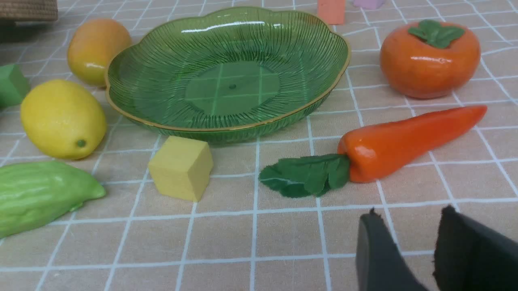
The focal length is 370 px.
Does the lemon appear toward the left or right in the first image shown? Left.
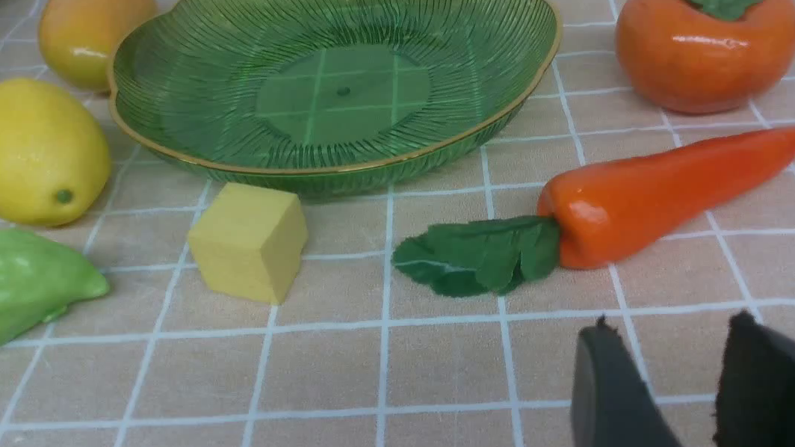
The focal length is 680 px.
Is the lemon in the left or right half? Left.
